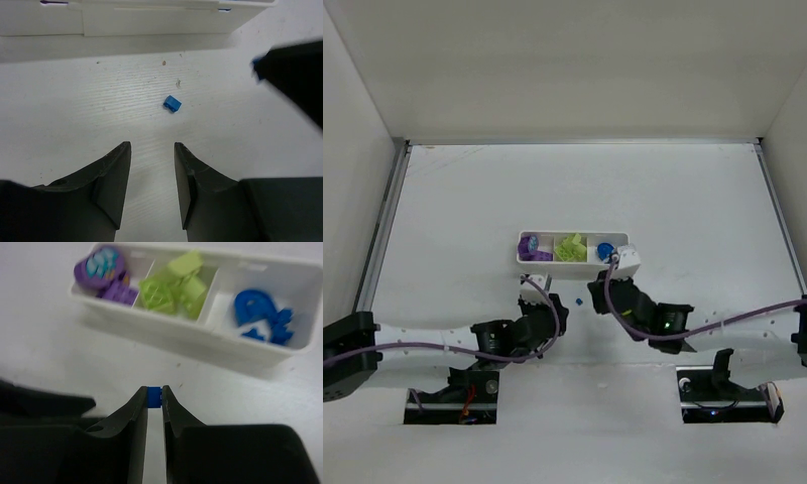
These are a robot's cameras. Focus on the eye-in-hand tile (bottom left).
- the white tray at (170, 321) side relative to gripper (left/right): right
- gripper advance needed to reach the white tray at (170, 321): 0.084 m
